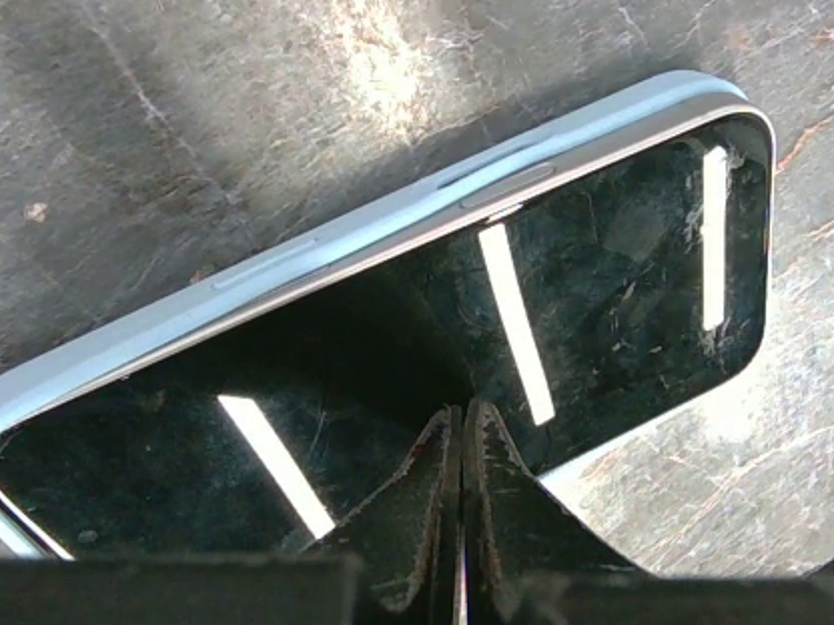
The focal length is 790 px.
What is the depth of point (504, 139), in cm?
14.2
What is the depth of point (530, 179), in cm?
13.2
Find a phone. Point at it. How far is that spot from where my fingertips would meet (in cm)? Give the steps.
Where the fingertips would meet: at (461, 424), depth ≈ 14.9 cm
Phone: at (568, 277), depth ≈ 14.4 cm
Ahead = object depth − fingertip depth = 14.4 − 14.9 = -0.5 cm
Right of the fingertips ≈ 2.0 cm
Down from the fingertips ≈ -2.8 cm
Straight-line distance = √(ahead² + right² + down²) = √((-0.5)² + 2.0² + (-2.8)²) = 3.5 cm
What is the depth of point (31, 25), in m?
0.105
